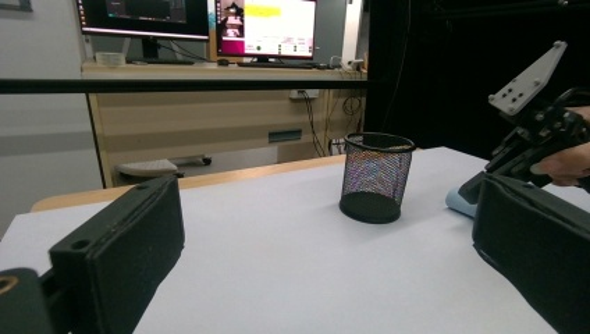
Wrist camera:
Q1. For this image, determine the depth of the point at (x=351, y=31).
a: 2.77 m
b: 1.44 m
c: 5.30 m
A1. c

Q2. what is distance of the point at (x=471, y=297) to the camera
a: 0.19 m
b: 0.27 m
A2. b

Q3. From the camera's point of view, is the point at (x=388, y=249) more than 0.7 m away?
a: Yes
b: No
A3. b

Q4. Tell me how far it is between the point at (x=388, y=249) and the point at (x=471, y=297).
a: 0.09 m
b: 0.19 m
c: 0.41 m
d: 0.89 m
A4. a

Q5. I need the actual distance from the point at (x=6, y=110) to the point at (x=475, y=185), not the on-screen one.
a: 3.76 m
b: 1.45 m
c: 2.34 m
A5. b

